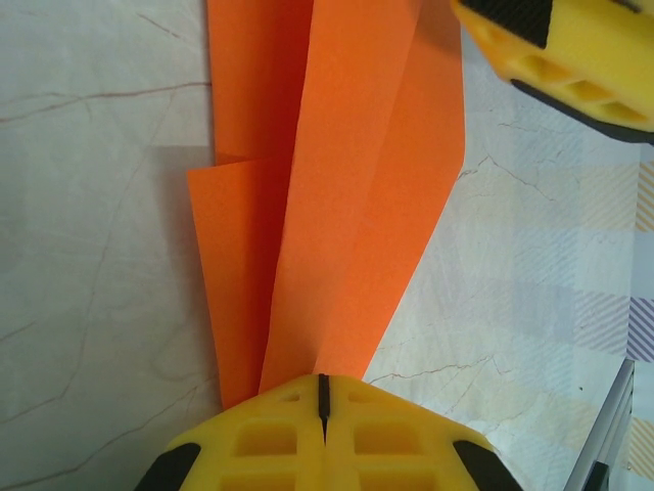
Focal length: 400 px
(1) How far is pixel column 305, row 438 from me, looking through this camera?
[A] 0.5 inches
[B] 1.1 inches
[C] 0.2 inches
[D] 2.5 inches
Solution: [D] 2.5 inches
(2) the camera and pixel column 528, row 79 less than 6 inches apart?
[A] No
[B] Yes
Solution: [B] Yes
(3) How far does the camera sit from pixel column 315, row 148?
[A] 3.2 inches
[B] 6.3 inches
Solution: [A] 3.2 inches
